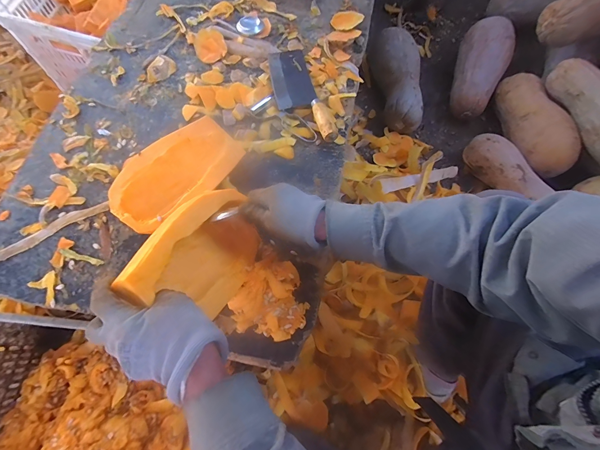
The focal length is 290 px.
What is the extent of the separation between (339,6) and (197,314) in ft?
2.588

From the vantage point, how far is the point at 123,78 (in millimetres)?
623

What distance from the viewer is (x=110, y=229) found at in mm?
517

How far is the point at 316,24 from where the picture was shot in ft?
2.305

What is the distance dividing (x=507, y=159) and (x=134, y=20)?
1021 mm

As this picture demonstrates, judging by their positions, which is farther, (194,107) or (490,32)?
(490,32)

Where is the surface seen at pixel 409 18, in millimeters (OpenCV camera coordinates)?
(427, -803, 1119)

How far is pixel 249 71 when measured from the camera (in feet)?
2.109

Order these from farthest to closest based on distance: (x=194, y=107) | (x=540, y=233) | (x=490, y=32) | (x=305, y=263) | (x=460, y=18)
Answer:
(x=460, y=18), (x=490, y=32), (x=194, y=107), (x=305, y=263), (x=540, y=233)

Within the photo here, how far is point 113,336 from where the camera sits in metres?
0.281

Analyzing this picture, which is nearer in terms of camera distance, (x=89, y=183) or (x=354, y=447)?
(x=89, y=183)

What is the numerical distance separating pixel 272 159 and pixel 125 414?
52.9cm

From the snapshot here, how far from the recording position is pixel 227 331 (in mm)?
474

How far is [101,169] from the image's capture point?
54.6 cm

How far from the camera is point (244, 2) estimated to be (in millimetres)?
713

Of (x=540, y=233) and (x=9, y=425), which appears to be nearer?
(x=540, y=233)

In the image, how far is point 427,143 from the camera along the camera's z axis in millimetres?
979

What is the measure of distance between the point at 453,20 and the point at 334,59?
2.888ft

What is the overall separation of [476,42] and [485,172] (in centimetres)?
46.2

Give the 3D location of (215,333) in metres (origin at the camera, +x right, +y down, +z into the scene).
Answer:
(-0.088, 0.113, 0.299)

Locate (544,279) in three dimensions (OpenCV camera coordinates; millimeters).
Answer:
(214, 47, 252)

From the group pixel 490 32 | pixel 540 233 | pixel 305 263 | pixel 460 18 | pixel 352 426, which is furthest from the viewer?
pixel 460 18

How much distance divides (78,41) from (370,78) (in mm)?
855
